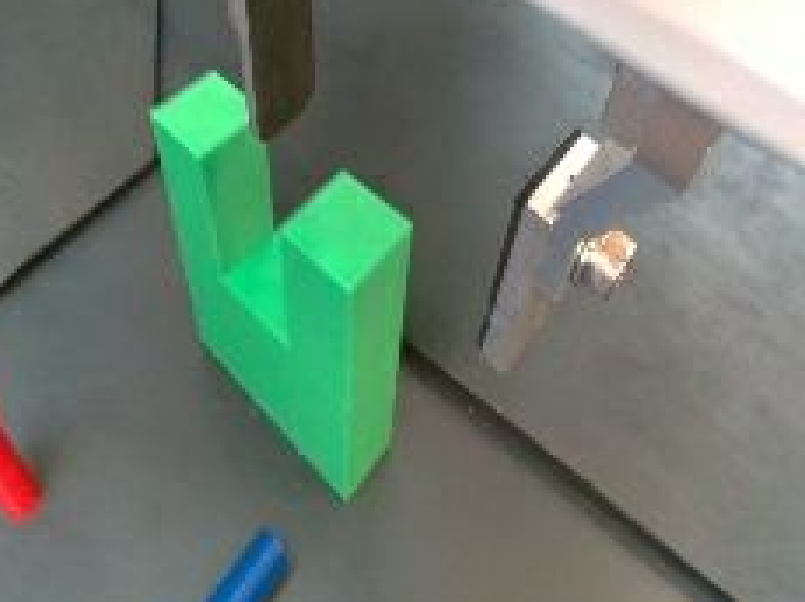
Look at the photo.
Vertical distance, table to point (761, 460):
3.8 centimetres
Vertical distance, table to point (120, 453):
0.0 centimetres
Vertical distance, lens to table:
21.7 centimetres
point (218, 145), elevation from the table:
9.9 centimetres
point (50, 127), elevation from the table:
3.7 centimetres
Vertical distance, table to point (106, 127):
2.6 centimetres
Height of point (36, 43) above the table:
6.1 centimetres
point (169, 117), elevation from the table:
10.0 centimetres
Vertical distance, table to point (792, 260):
7.6 centimetres
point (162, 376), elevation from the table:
0.0 centimetres
